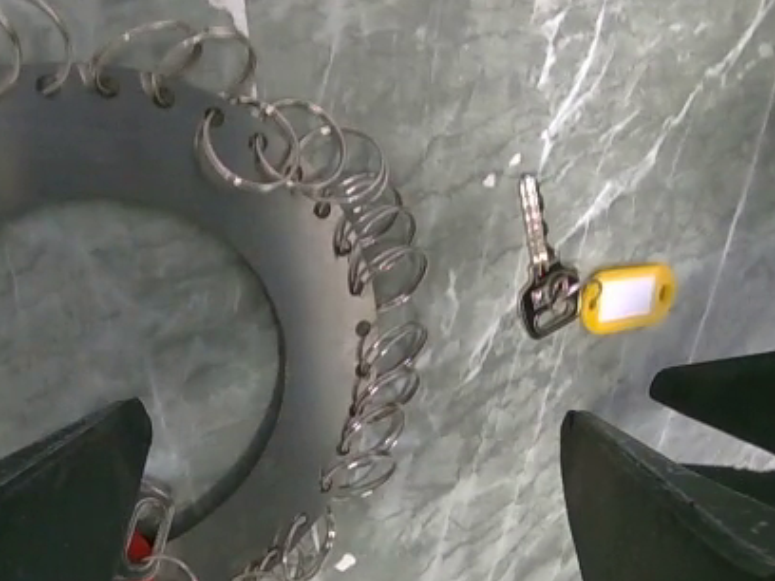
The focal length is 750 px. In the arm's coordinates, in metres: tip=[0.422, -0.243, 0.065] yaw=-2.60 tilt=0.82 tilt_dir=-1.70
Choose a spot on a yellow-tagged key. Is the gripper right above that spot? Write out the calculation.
Yellow-tagged key: at (623, 297)
Where the gripper would land: (249, 357)
Offset right in the picture ≈ 0.136 m
Offset up in the picture ≈ 0.001 m
Picture right, in the arm's axes = (cos(yaw), sin(yaw)) = (cos(-2.60), sin(-2.60)) = (-0.857, -0.516)
Picture up, in the arm's axes = (-sin(yaw), cos(yaw)) = (0.516, -0.857)
Move = offset right × picture right + offset up × picture up = 0.136 × (-0.857, -0.516) + 0.001 × (0.516, -0.857) = (-0.116, -0.071) m
Goal = tip + move = (0.422, -0.243) + (-0.116, -0.071) = (0.306, -0.314) m
Length of the move = √((-0.116)² + (-0.071)²) = 0.136 m
Lined up (within 0.02 m)? 0.136 ≥ 0.02, so no
